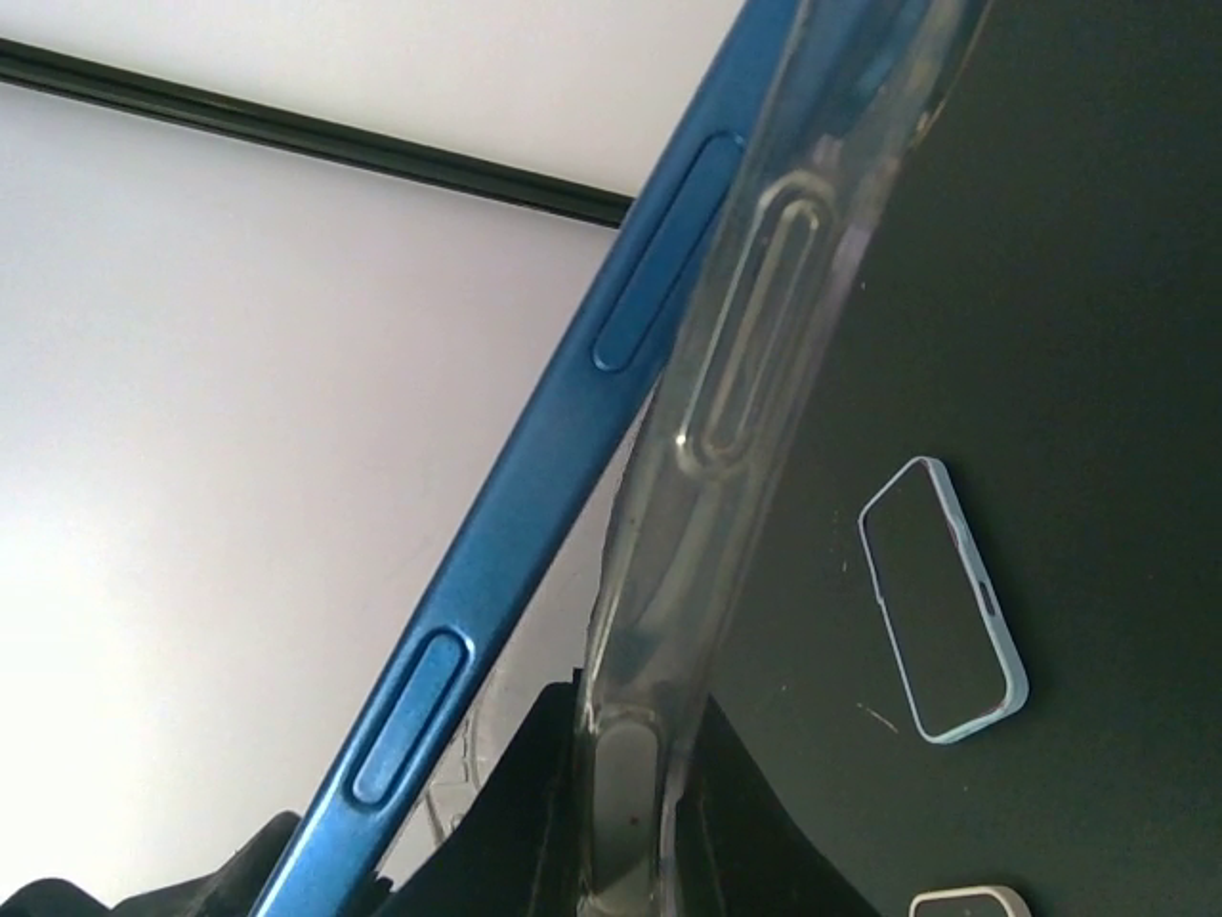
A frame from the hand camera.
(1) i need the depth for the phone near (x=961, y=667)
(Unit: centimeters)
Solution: 38.4 centimeters
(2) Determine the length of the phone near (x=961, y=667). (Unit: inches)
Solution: 6.0 inches
